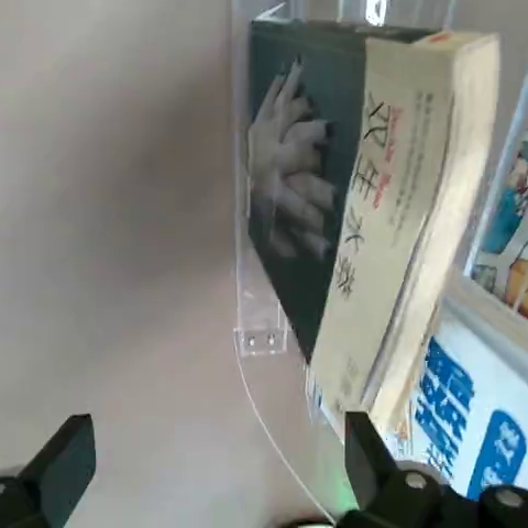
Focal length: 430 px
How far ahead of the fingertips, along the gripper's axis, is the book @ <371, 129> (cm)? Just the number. 1.1
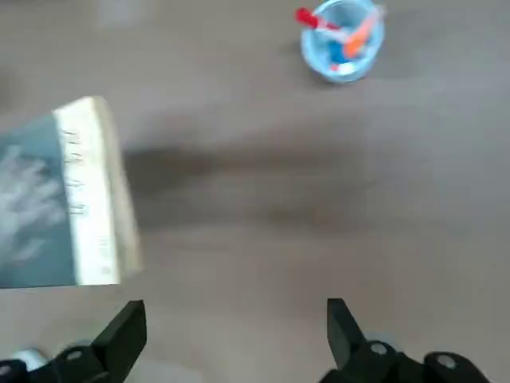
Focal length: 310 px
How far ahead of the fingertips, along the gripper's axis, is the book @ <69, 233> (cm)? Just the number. 14.7
